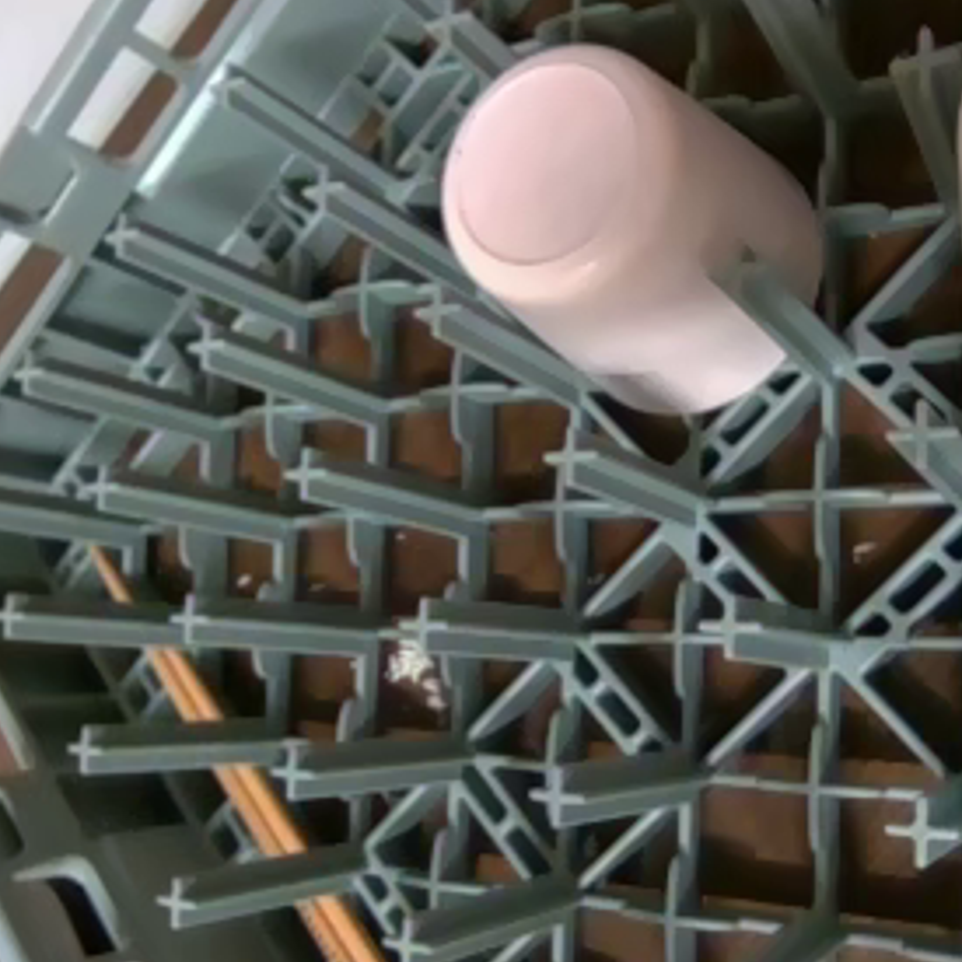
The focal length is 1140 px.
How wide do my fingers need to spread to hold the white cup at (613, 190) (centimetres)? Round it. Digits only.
8
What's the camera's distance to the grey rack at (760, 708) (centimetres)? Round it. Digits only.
30
